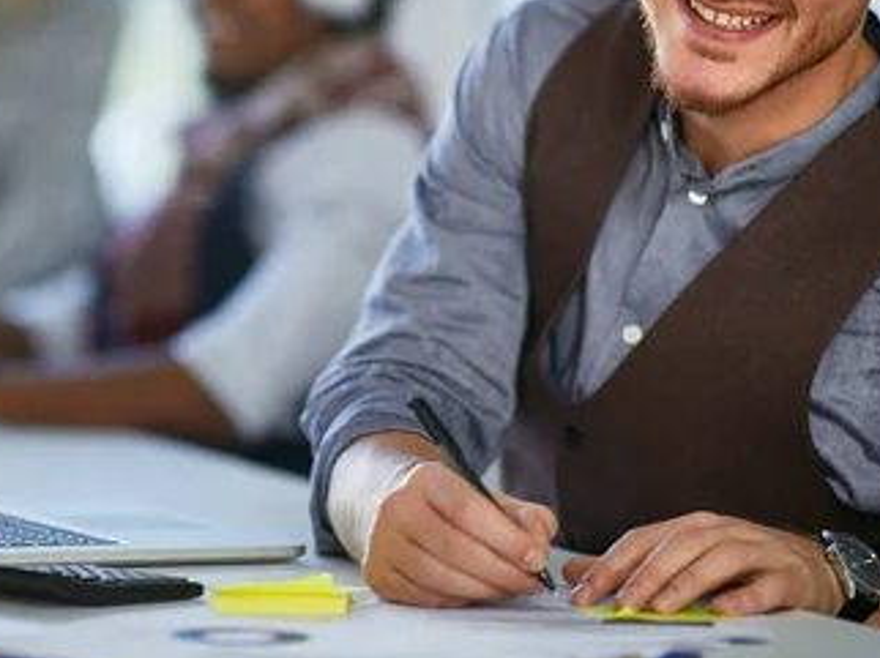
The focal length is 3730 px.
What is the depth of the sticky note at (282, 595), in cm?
205.2
